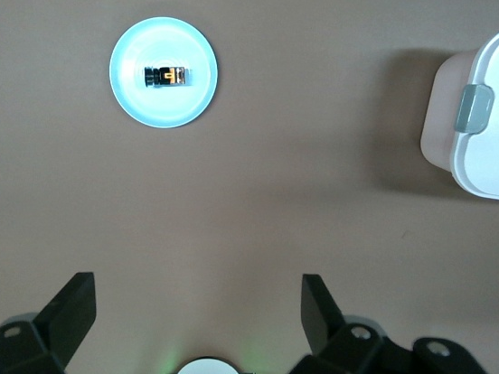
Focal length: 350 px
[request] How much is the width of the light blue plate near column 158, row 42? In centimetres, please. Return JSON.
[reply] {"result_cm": 18.5}
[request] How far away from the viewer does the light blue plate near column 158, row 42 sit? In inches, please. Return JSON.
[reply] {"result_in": 23.5}
